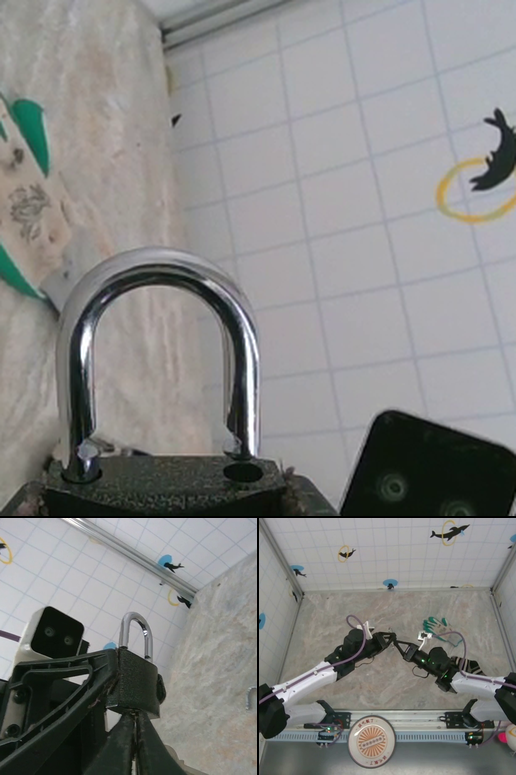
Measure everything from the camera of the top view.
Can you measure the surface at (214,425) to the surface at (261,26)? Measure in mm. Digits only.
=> 483
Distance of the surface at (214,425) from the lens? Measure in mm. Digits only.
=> 683
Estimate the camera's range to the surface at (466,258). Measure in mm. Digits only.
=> 706
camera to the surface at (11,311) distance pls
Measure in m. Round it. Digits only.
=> 0.41
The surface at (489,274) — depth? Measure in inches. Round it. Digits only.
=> 27
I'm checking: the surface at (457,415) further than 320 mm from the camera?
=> Yep
